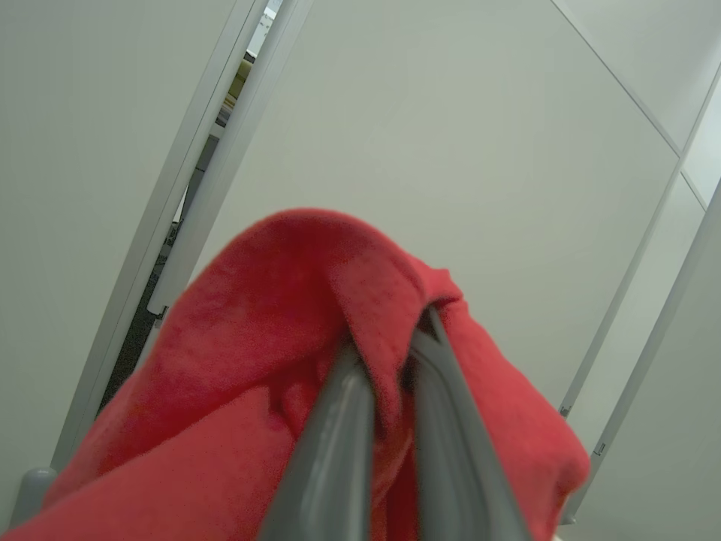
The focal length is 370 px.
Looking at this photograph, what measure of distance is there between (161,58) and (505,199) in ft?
1.992

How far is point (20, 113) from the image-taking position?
0.419 meters

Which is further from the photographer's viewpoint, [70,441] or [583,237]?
[583,237]

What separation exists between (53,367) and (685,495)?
1.114m

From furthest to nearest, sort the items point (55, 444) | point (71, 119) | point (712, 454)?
point (712, 454) → point (55, 444) → point (71, 119)

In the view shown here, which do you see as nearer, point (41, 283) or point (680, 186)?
point (41, 283)

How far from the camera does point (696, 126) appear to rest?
0.903 metres

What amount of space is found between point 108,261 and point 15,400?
0.681 feet

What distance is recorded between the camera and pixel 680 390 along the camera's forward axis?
71.7cm

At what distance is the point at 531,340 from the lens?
88.0 cm

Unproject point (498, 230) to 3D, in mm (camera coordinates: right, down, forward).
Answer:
(284, -83, 743)

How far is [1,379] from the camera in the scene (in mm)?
471

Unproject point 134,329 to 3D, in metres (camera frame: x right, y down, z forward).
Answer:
(-0.306, 0.080, 0.526)

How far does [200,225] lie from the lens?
526 millimetres

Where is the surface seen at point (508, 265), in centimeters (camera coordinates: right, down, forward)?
(32.1, -1.0, 78.1)

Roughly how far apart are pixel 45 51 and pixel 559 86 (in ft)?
2.665

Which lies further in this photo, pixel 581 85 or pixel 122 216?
pixel 581 85

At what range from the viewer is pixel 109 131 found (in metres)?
0.458

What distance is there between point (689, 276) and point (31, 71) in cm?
117.1

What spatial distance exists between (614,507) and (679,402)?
283mm

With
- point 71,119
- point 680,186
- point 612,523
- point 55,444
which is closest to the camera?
point 71,119

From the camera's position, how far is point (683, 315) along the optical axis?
74.3 centimetres

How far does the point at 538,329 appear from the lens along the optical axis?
0.880 metres
